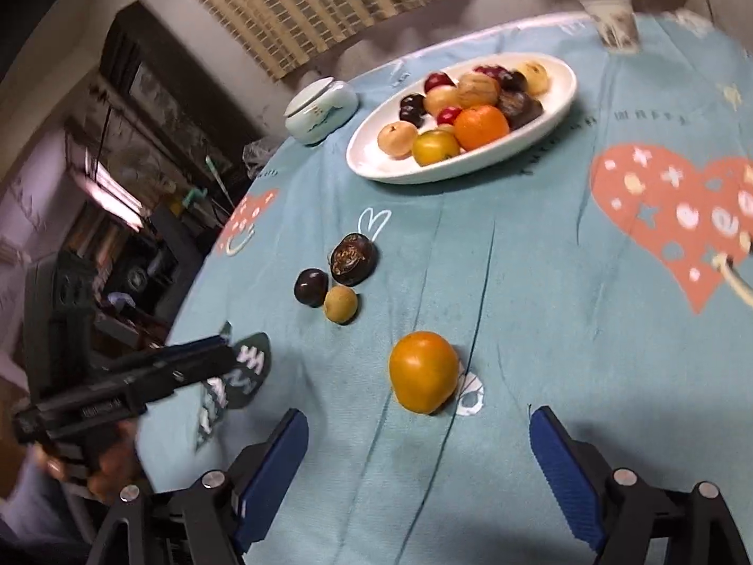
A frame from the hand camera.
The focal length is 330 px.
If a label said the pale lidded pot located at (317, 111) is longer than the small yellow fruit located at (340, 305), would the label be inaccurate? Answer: No
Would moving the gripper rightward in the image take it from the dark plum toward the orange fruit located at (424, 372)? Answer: Yes
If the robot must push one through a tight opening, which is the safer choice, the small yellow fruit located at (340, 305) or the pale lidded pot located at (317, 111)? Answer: The small yellow fruit
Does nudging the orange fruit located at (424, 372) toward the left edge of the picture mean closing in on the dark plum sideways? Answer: Yes
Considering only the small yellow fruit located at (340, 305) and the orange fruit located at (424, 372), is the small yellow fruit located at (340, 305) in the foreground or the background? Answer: The background
